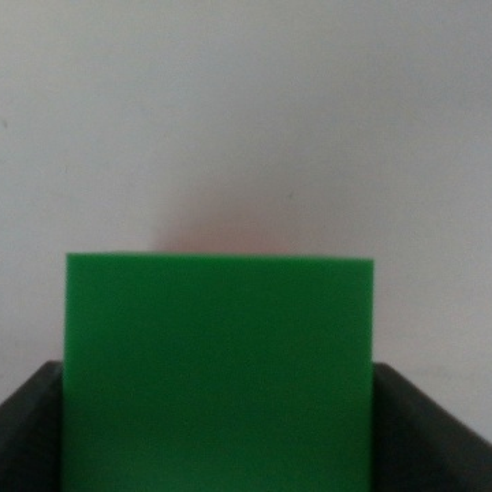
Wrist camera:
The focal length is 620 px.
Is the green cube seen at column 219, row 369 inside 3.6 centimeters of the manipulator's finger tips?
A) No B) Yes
B
